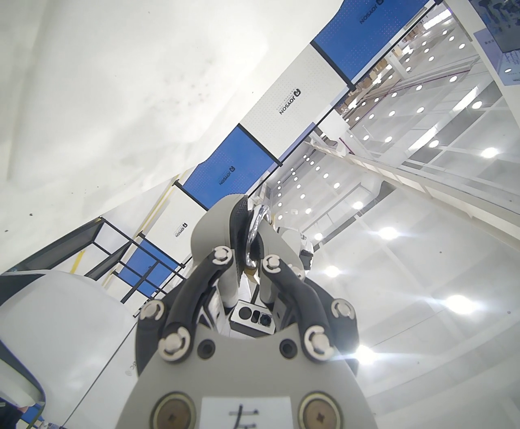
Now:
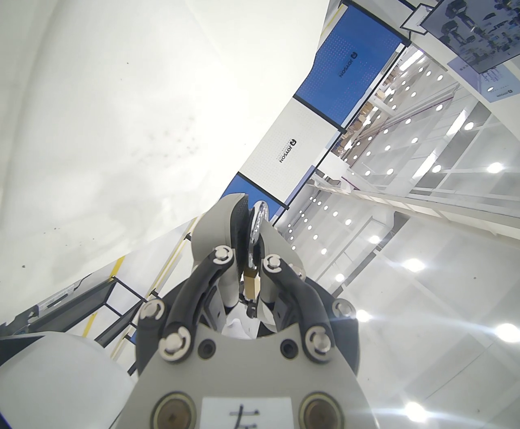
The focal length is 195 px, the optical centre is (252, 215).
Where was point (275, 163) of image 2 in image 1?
[275, 114]
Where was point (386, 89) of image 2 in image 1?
[405, 46]
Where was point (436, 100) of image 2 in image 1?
[452, 70]
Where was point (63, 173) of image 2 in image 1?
[73, 120]
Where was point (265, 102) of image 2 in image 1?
[285, 46]
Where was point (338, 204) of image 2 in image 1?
[330, 167]
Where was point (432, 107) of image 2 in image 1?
[446, 77]
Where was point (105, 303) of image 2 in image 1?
[92, 241]
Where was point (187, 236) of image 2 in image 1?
[175, 182]
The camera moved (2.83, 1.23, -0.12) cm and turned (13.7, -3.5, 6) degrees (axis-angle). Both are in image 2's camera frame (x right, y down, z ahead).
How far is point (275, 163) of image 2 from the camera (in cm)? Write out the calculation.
Match in image 1: (275, 114)
Lens distortion: small
Corrected for the turn = (275, 114) rotated by (-13.7, 3.5, -6) degrees = (277, 165)
Shift in x = 277 - 275 = 2 px, too small to triangulate
Estimated depth ~ 314.4 cm
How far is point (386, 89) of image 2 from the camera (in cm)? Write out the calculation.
Match in image 1: (405, 46)
Lens distortion: too large to triangulate
Estimated depth ~ 968.2 cm
